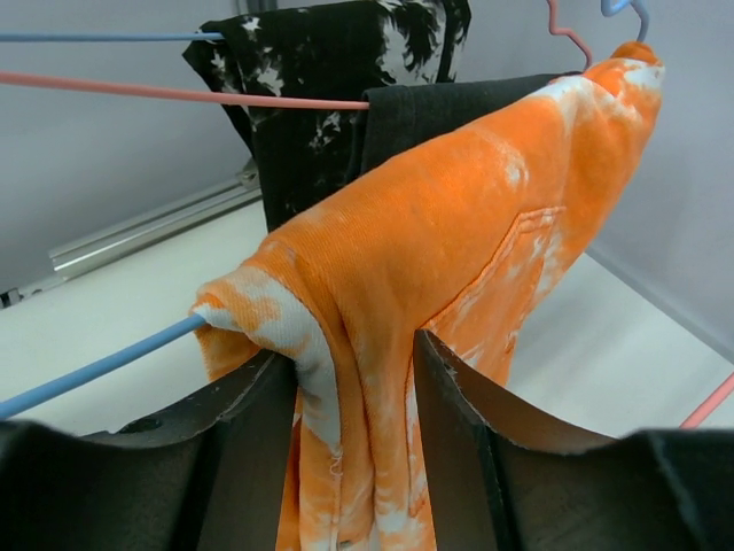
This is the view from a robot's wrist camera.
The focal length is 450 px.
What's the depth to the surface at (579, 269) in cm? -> 58.0 cm
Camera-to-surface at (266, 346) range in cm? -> 12.0 cm
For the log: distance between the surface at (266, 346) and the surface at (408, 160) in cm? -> 8.8 cm
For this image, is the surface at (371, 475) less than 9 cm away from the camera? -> Nope
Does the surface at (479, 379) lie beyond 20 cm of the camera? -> Nope
